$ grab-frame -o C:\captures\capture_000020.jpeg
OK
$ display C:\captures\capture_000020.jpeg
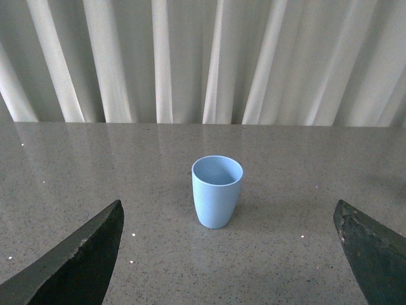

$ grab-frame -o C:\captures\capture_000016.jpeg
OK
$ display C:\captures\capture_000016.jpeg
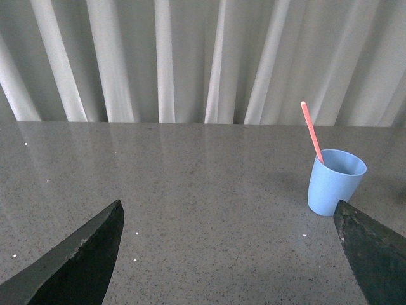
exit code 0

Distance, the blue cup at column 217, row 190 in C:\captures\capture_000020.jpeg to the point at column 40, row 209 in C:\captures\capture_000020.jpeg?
321 mm
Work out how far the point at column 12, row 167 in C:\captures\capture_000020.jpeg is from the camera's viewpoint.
545 mm
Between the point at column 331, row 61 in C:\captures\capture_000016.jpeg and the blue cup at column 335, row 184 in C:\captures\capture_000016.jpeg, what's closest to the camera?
the blue cup at column 335, row 184 in C:\captures\capture_000016.jpeg
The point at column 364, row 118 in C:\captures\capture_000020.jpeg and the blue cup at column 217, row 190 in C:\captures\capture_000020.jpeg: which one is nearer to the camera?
the blue cup at column 217, row 190 in C:\captures\capture_000020.jpeg
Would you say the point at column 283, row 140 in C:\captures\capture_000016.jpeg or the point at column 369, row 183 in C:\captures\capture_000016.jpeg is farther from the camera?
the point at column 283, row 140 in C:\captures\capture_000016.jpeg
